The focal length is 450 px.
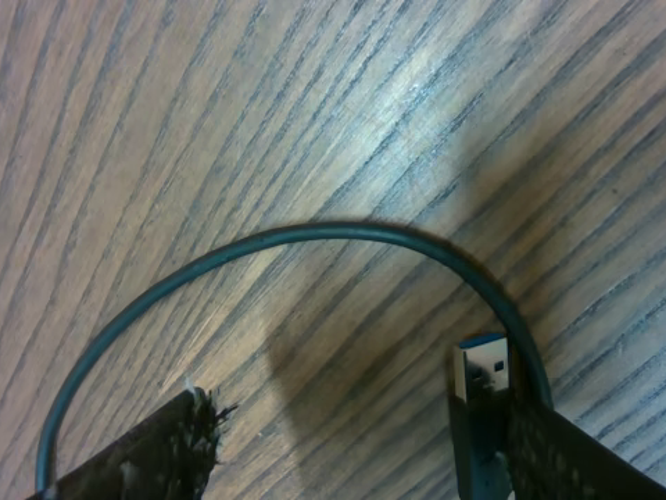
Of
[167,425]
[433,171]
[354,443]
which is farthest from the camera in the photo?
[354,443]

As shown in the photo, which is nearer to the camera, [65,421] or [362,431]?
[362,431]

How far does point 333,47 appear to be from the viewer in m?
0.100

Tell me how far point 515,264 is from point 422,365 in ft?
0.109

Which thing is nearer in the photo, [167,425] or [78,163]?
[167,425]

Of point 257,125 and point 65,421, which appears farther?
point 65,421

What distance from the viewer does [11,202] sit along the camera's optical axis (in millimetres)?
145

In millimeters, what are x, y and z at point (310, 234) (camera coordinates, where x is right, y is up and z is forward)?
(-5, 4, 111)

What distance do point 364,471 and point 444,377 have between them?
0.121ft

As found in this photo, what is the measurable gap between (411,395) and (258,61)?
3.49 inches

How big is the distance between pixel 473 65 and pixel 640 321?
0.209 feet

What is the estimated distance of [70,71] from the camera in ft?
0.416

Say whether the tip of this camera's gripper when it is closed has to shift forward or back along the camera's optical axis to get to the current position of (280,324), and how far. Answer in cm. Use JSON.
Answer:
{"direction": "forward", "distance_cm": 2.5}

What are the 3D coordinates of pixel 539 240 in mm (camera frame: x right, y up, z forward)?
(44, 2, 93)

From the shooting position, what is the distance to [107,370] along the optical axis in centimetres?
14.6

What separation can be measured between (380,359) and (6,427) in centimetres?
14.6

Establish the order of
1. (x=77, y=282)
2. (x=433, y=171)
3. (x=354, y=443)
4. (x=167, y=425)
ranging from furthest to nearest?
(x=77, y=282)
(x=354, y=443)
(x=433, y=171)
(x=167, y=425)

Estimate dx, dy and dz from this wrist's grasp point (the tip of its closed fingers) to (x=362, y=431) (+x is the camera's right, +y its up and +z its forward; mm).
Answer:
(1, -13, 23)

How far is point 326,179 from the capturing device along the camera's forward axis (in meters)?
0.107

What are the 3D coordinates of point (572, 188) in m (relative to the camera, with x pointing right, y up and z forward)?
(0.049, 0.013, 0.089)

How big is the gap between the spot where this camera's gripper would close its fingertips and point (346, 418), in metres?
0.027

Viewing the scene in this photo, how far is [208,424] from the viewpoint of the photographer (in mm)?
95

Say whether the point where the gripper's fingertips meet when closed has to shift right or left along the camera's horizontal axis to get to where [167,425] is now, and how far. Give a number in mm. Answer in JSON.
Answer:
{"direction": "left", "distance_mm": 34}

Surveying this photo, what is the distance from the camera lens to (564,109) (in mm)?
87

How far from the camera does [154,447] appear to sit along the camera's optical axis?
0.071m

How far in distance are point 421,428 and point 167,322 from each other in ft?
0.252

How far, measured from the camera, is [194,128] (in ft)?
0.383
